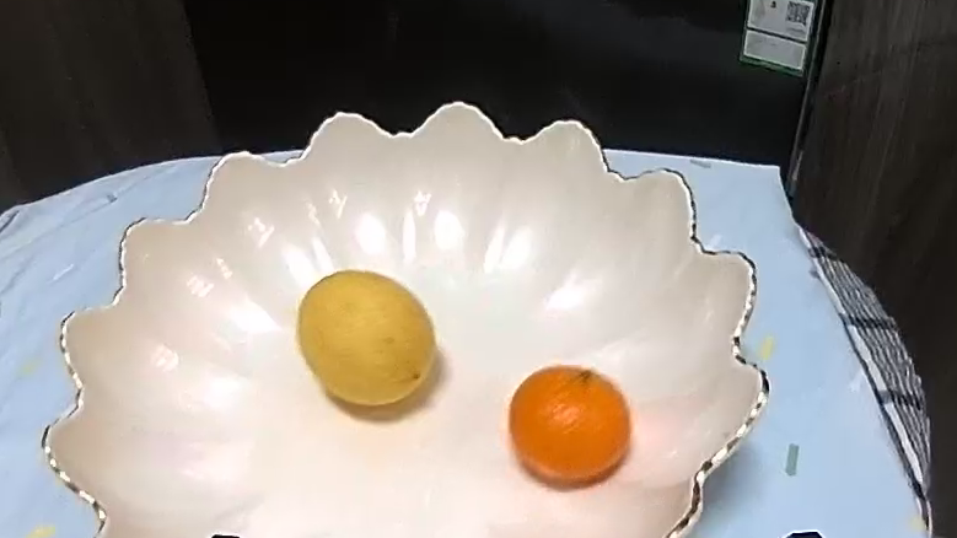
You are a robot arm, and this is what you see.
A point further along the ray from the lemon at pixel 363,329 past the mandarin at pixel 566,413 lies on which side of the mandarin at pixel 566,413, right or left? right
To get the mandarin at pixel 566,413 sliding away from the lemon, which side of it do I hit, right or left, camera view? left
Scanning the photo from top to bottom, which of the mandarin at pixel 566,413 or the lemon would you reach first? the lemon
